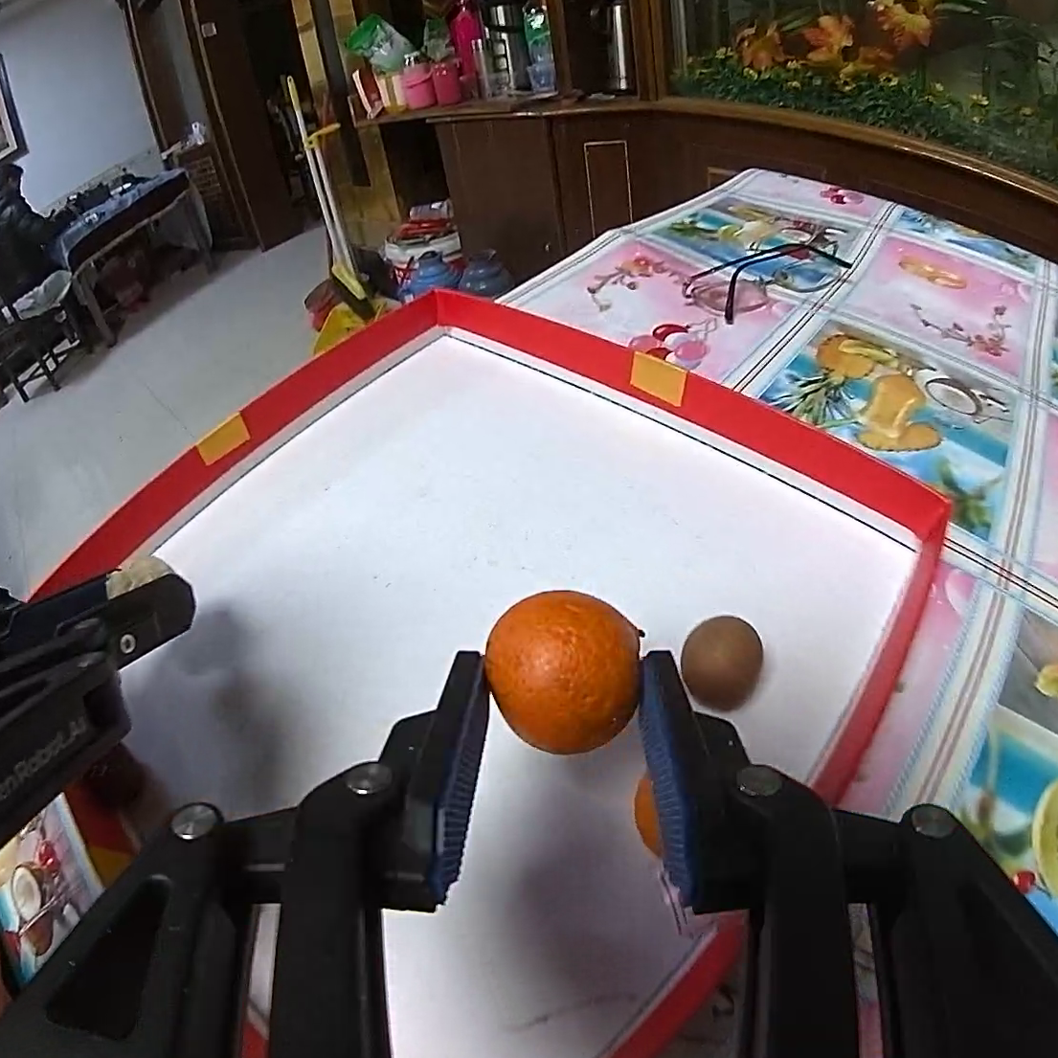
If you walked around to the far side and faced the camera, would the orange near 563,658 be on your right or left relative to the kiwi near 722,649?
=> Right.
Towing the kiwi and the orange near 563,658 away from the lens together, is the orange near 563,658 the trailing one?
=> Yes.
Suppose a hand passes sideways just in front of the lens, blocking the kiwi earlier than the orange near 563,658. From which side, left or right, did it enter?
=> Right.
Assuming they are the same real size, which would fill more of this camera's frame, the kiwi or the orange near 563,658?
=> The orange.
